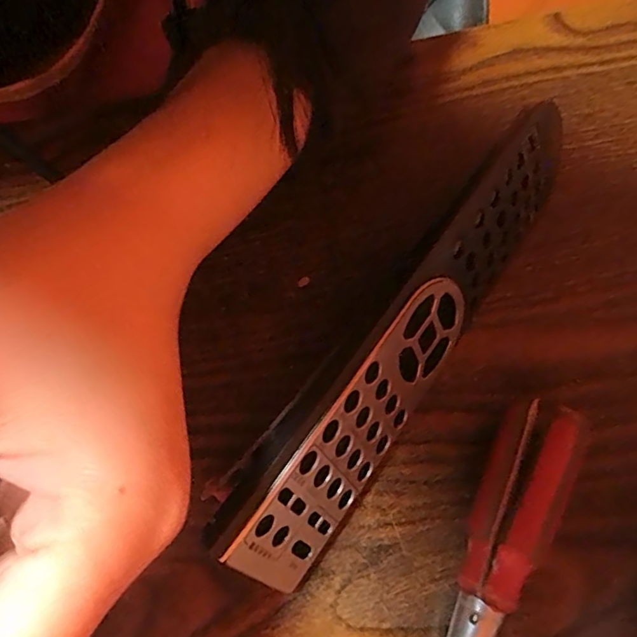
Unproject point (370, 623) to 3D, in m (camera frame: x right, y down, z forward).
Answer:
(0.017, 0.096, 0.160)

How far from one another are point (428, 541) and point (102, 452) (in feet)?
0.394

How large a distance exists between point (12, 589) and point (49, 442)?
23mm

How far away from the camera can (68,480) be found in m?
0.089

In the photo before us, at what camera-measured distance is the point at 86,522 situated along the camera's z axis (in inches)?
3.35

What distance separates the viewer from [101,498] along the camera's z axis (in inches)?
3.42

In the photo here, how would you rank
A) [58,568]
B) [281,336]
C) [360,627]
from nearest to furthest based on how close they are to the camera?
[58,568], [360,627], [281,336]

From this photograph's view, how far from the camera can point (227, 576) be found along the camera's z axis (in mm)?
164

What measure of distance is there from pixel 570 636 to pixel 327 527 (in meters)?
0.084

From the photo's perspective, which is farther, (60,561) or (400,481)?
(400,481)

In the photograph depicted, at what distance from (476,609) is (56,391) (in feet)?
0.429

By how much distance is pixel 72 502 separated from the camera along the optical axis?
0.285 ft

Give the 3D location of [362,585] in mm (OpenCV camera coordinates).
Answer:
(14, 87, 164)

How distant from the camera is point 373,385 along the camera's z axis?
0.504ft

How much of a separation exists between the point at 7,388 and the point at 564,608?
173 millimetres

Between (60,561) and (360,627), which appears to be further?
(360,627)

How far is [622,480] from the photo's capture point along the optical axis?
0.576ft

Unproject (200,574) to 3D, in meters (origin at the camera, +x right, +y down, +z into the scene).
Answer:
(-0.038, 0.083, 0.164)

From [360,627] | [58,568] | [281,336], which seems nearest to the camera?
[58,568]

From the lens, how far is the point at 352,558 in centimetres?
16.8

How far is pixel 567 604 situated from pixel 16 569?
0.161 m

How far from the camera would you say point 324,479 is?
14.9 centimetres

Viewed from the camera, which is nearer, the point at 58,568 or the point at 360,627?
the point at 58,568
